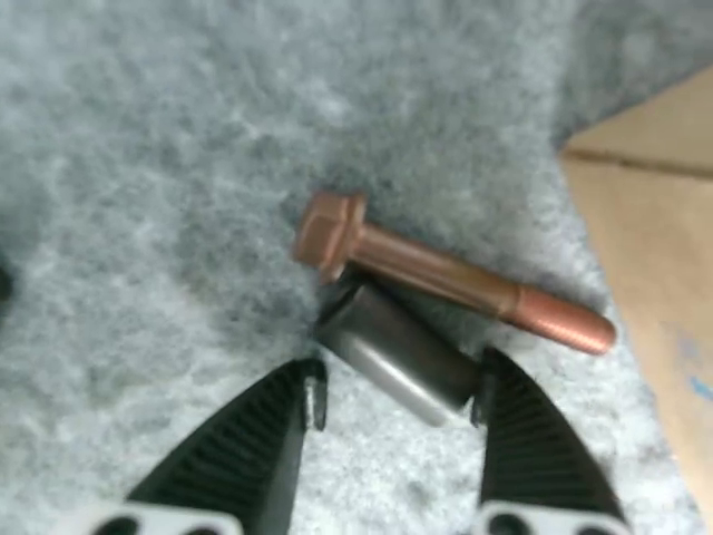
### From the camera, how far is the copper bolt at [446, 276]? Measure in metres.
0.095 metres.

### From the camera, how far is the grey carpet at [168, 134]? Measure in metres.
0.090 metres.

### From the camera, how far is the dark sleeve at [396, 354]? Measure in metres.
0.096 metres.

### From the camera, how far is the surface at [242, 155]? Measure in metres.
0.092 metres.

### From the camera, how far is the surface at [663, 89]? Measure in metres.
0.089 metres.

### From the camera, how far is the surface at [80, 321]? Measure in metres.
0.102 metres.

